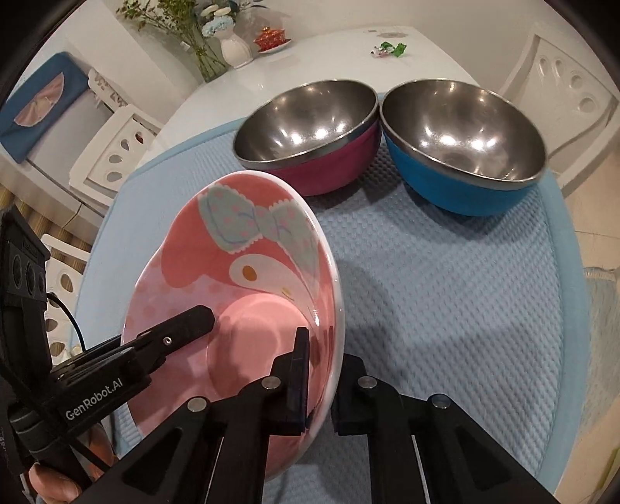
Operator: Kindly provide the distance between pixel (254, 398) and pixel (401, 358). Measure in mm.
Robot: about 91 mm
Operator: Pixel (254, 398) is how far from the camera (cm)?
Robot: about 7.1 cm
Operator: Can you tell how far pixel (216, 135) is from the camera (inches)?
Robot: about 11.6 in
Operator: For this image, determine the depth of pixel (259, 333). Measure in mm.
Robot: about 150 mm
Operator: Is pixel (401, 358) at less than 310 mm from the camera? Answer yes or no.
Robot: yes
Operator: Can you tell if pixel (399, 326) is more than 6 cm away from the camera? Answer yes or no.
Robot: yes
